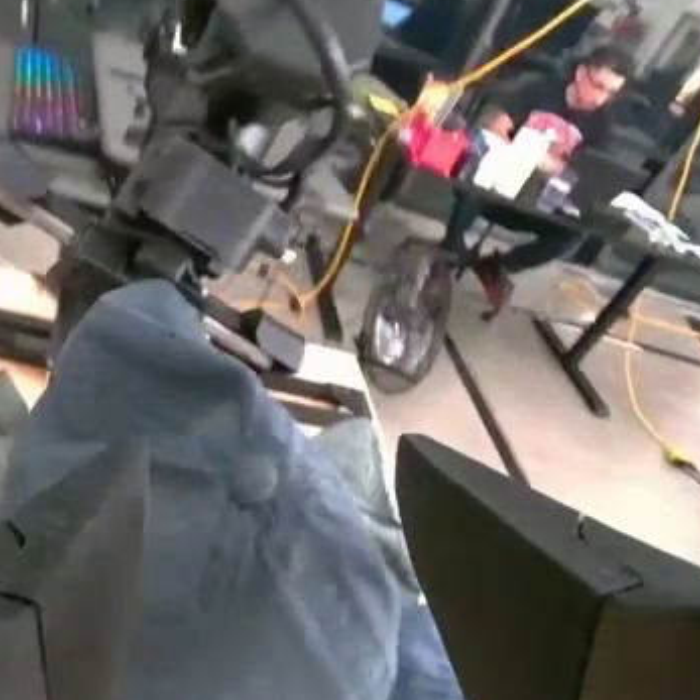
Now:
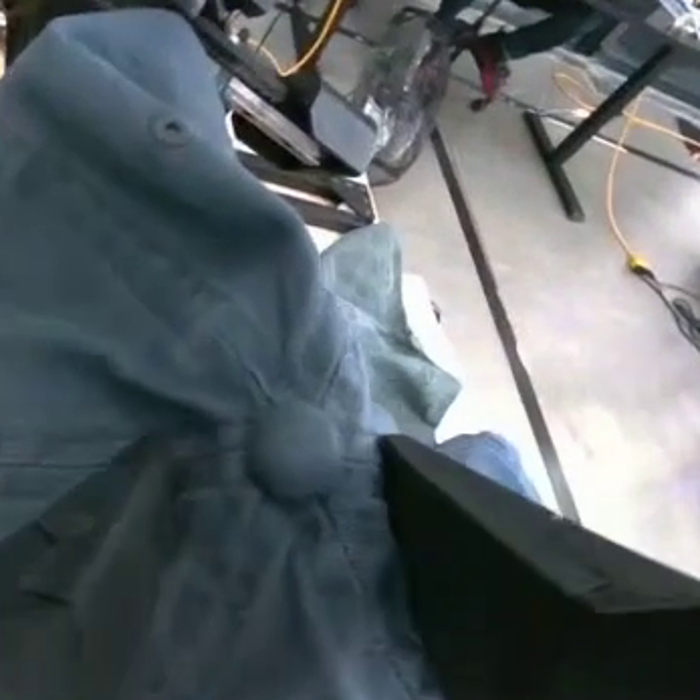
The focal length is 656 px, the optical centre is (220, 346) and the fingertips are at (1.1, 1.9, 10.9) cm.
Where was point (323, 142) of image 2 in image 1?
[269, 352]
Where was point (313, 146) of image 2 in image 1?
[264, 355]
